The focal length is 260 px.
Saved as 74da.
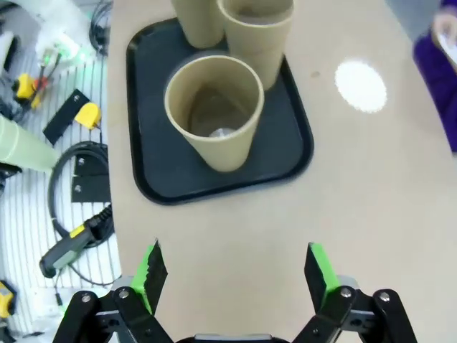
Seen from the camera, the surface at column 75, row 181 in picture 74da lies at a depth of 20.3 inches.
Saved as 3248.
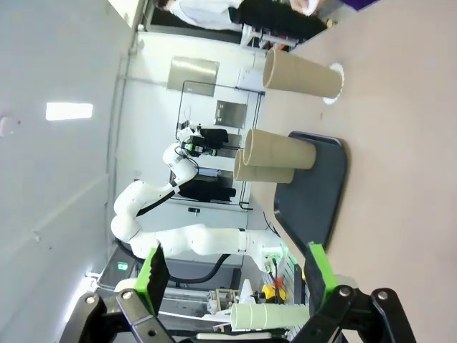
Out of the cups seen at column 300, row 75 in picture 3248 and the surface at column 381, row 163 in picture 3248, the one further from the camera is the cups seen at column 300, row 75 in picture 3248.
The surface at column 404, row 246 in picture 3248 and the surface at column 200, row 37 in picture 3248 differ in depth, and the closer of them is the surface at column 404, row 246 in picture 3248.
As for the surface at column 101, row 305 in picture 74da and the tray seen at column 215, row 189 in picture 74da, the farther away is the tray seen at column 215, row 189 in picture 74da.
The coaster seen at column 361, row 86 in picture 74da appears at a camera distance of 15.2 inches.
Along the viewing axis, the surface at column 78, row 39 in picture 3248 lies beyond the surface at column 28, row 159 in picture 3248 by 17.7 inches.
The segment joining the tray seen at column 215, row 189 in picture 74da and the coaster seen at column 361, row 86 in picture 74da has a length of 11.8 inches.
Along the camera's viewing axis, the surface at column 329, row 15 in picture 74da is 16.7 inches out.
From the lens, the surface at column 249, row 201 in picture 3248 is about 178.1 inches away.
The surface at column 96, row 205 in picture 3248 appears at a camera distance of 143.8 inches.
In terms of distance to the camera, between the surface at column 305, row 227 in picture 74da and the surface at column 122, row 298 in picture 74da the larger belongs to the surface at column 305, row 227 in picture 74da.
